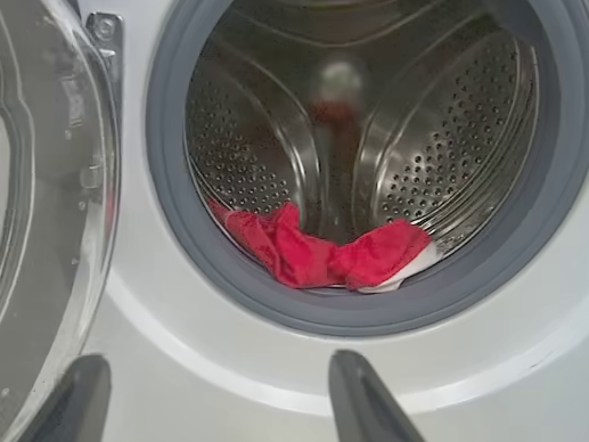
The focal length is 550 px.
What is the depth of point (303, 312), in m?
0.487
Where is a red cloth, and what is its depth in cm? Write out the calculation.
Pixel: (311, 264)
Edge pixels: (243, 245), (423, 248)
Apparent size = √((423 − 243)² + (248 − 245)²) = 180 px
Actual size ≈ 16.5 cm
Depth = focal length × actual size ÷ apparent size = 550 × 16.5 ÷ 180 = 50.4 cm
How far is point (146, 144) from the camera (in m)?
0.434
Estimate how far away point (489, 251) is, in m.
0.440
